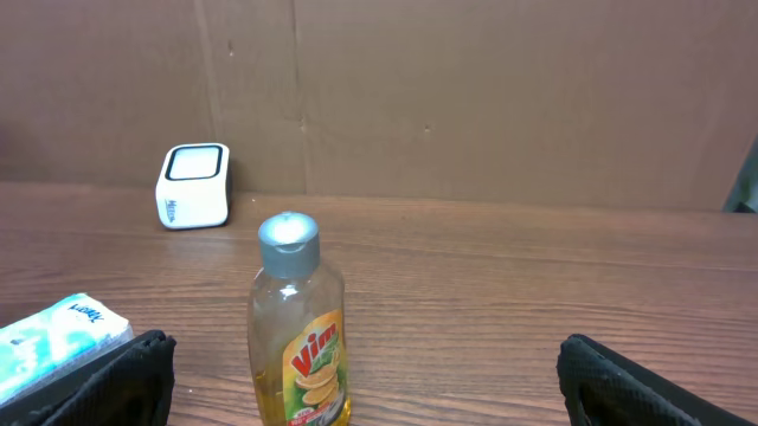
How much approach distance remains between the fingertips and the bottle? around 89mm
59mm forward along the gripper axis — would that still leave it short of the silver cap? yep
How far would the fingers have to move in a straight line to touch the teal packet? around 192mm
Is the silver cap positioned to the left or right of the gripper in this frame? left
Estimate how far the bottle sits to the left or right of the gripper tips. 43mm to the left
